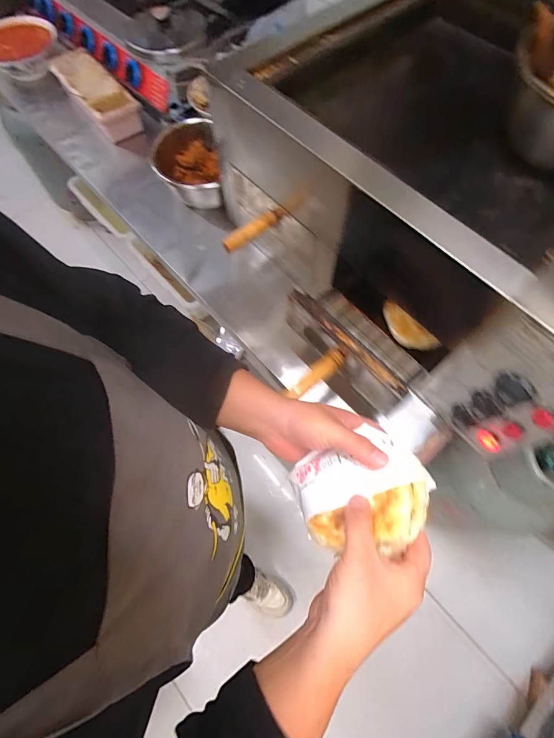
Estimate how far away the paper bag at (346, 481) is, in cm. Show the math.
Edges: (307, 530), (423, 465)
True size ≈ 13.5 cm
Size in the image = √((423 − 307)² + (530 − 465)²) = 133 px
Focal length ≈ 360 px
Depth = focal length × true size ÷ size in the image = 360 × 13.5 ÷ 133 = 36.5 cm
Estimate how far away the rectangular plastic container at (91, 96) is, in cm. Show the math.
Edges: (64, 52), (137, 135)
True size ≈ 29.0 cm
Size in the image = √((137 − 64)² + (135 − 52)²) = 111 px
Depth = focal length × true size ÷ size in the image = 360 × 29.0 ÷ 111 = 94.1 cm
